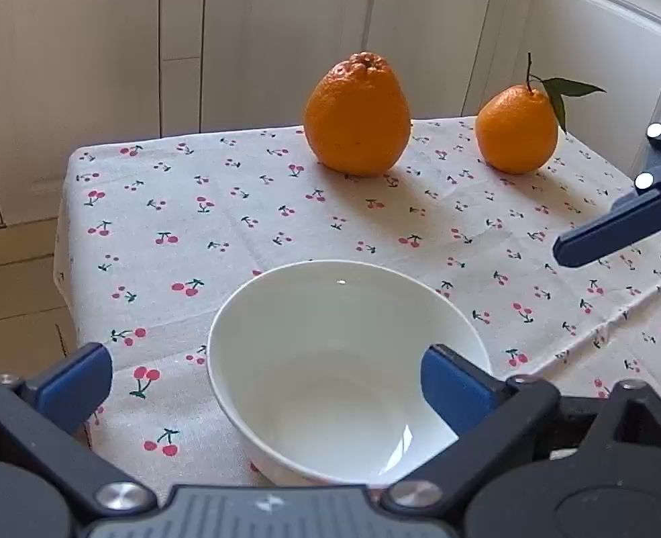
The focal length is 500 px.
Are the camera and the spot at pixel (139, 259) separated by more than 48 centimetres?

No

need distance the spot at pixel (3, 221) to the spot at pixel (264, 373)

96.7 centimetres

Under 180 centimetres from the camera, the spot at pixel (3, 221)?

Yes

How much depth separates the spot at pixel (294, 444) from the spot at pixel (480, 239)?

14.5 centimetres

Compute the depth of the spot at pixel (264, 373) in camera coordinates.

20.6 centimetres

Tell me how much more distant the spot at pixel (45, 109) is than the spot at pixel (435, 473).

73.6 centimetres

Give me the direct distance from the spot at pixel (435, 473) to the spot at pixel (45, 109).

97.5 centimetres

